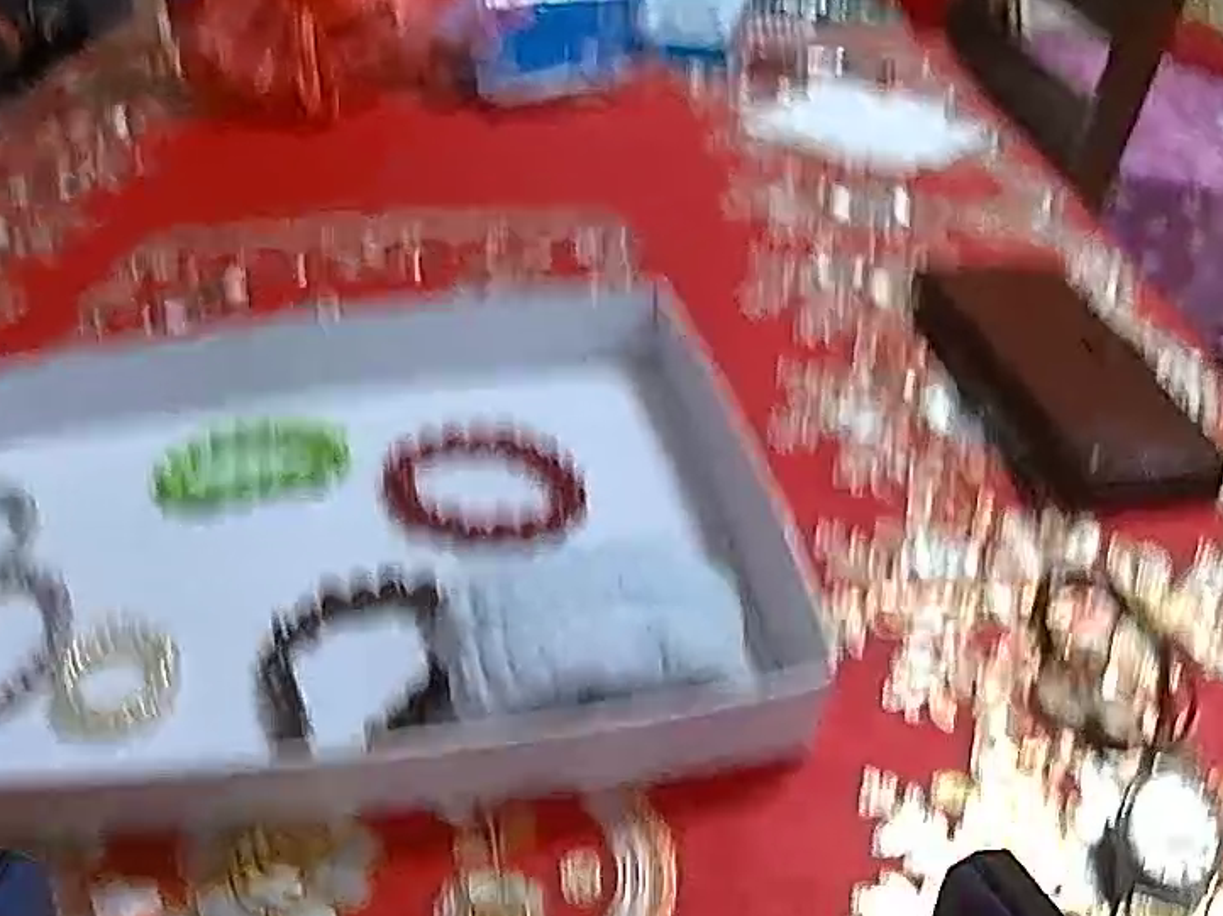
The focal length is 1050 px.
To centre the watch, which direction would be productive to pan, right or left? right
Suppose I mirror this picture across its vertical axis. Would the watch then appear on the right or left? left
